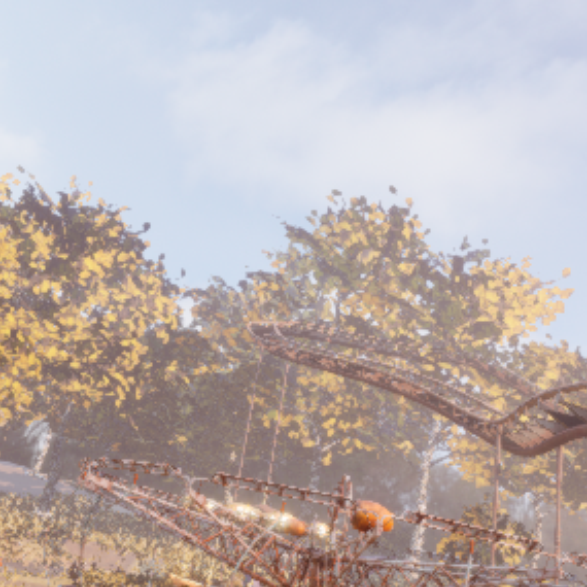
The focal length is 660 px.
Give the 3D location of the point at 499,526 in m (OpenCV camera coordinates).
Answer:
(11.93, 14.09, 42.39)

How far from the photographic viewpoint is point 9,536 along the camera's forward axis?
4156 centimetres

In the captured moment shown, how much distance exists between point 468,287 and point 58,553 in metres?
45.3

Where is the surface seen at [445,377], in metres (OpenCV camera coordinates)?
(13.16, 7.76, 63.10)

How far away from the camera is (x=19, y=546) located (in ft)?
137

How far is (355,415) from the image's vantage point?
67.7 metres

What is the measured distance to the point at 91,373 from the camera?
182ft

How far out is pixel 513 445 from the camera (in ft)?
88.4

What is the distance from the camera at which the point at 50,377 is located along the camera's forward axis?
195 feet

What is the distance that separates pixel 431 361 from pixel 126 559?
3214 centimetres

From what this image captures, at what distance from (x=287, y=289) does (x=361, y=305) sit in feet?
28.6

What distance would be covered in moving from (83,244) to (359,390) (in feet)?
101

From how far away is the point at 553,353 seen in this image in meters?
68.3

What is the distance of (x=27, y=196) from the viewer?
60256 mm

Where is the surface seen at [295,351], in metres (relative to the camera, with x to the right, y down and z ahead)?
(-0.17, 3.90, 44.48)

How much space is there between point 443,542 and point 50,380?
3601cm

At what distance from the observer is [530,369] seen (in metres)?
68.1
